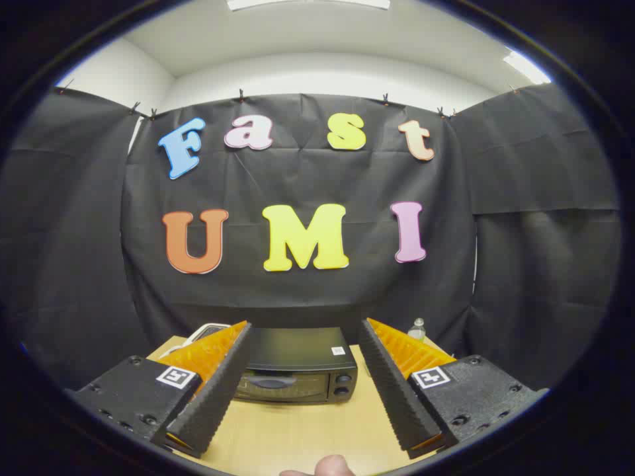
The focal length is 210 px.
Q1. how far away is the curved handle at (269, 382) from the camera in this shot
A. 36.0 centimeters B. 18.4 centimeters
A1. A

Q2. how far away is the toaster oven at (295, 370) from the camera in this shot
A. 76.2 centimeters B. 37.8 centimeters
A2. B

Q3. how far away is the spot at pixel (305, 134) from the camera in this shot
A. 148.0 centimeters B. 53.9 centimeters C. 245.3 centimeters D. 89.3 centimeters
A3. D

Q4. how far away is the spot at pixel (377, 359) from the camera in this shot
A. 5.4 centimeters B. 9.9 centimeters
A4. B

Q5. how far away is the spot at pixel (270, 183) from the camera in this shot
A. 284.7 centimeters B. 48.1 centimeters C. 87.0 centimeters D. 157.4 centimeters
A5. C

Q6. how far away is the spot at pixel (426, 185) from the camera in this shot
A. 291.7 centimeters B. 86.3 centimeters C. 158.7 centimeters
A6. B

